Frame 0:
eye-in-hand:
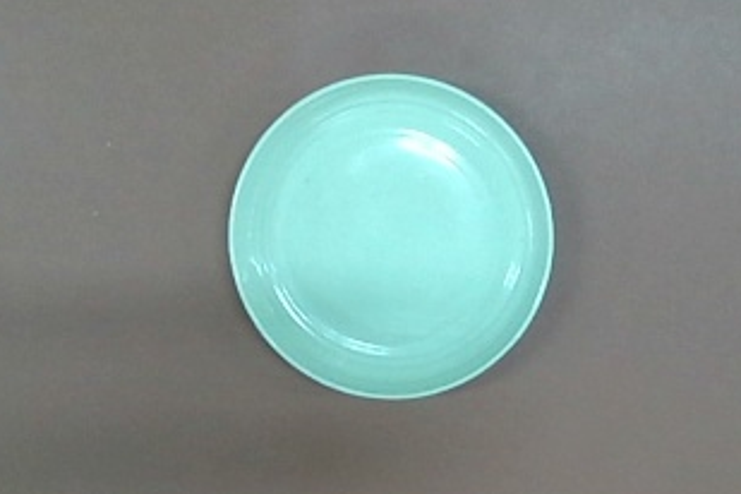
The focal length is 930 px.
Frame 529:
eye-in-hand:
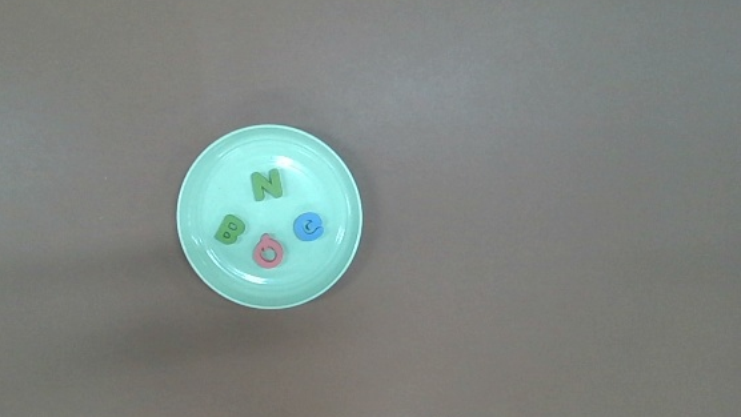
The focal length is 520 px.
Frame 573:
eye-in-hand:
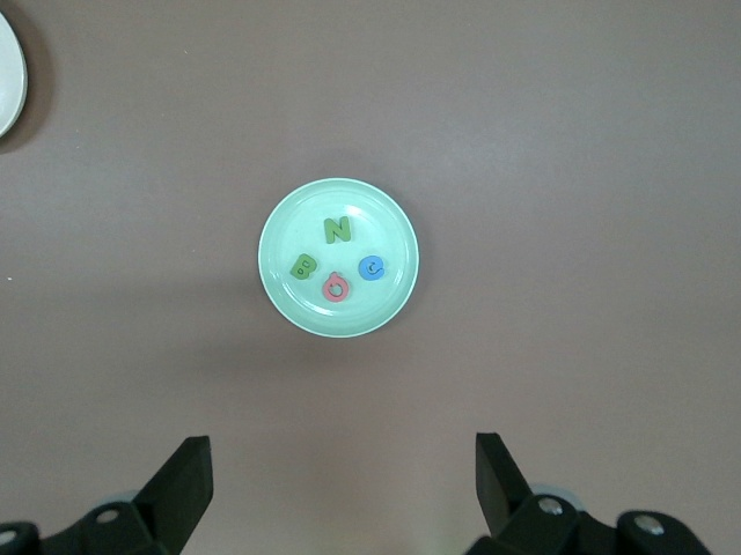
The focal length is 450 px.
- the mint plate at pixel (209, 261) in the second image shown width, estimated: 199 millimeters
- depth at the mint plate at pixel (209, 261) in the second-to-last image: 568 millimeters
